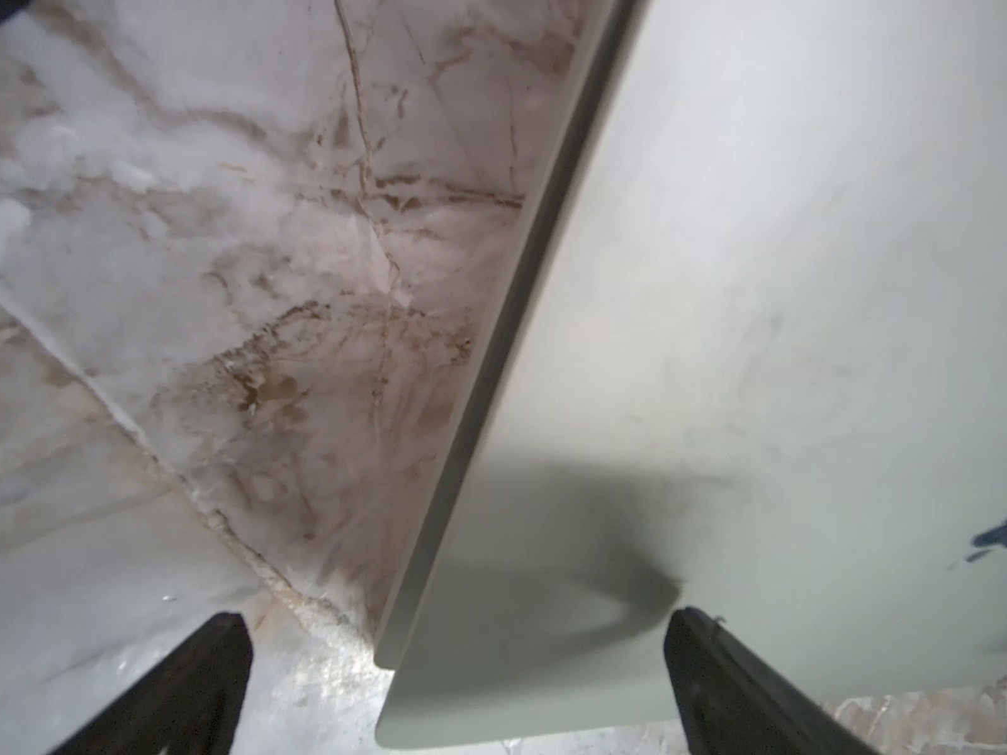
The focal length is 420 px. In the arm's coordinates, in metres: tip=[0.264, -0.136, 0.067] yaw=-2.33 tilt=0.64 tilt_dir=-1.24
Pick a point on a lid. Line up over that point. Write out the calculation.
Lid: at (781, 326)
Spot straight below the gripper: (410, 562)
Offset right in the image ≈ 0.035 m
Offset up in the image ≈ 0.057 m
Image right, in the arm's axes = (cos(yaw), sin(yaw)) = (cos(-2.33), sin(-2.33)) = (-0.688, -0.725)
Image up, in the arm's axes = (-sin(yaw), cos(yaw)) = (0.725, -0.688)
Move = offset right * image right + offset up * image up = 0.035 * (-0.688, -0.725) + 0.057 * (0.725, -0.688) = (0.017, -0.065) m
Target = tip + move = (0.264, -0.136) + (0.017, -0.065) = (0.281, -0.201) m
Distance to move = sqrt(0.017^2 + (-0.065)^2) = 0.067 m
Lined up before moving (within 0.02 m)? 0.067 >= 0.02, so no
